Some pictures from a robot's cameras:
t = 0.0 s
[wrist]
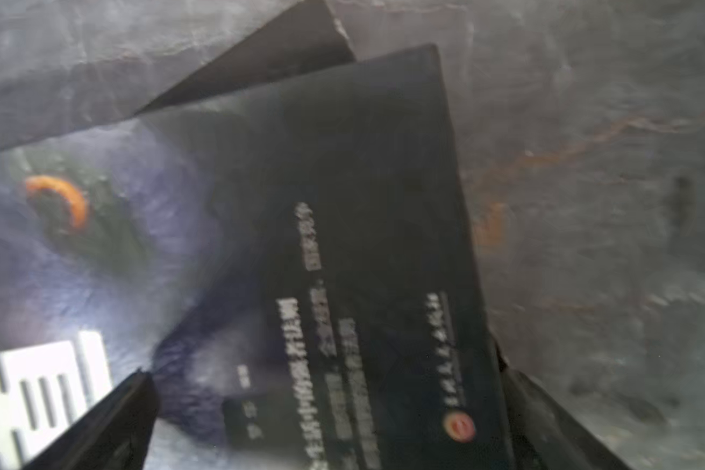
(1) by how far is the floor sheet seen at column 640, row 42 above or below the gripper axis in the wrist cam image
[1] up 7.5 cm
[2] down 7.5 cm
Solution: [1]
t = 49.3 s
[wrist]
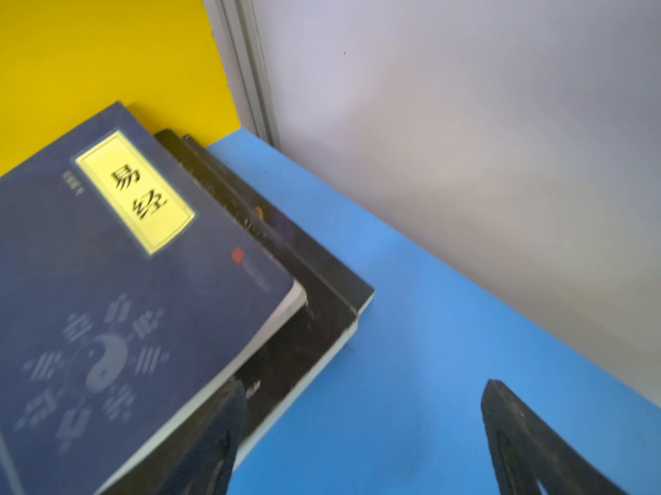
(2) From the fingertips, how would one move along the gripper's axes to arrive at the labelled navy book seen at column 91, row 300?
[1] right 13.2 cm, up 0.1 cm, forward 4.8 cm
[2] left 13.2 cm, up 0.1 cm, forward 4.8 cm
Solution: [2]
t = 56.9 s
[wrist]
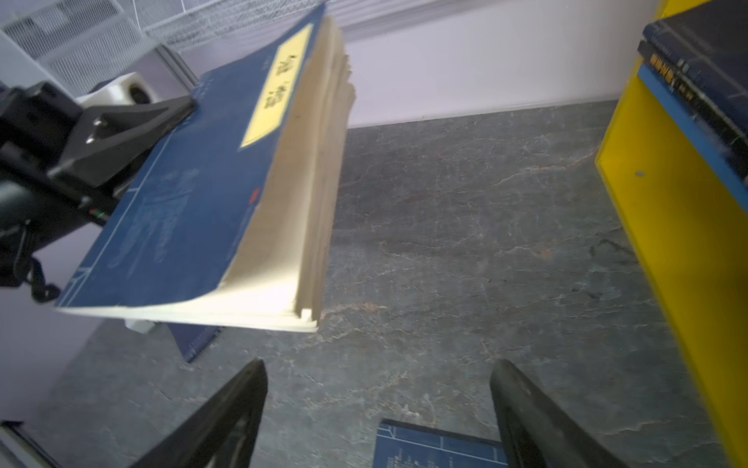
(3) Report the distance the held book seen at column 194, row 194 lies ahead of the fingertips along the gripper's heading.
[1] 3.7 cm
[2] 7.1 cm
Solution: [2]
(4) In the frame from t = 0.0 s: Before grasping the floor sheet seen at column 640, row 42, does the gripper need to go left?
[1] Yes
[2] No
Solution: [2]
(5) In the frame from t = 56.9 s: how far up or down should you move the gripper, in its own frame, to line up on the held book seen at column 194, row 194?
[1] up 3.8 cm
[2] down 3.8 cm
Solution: [1]
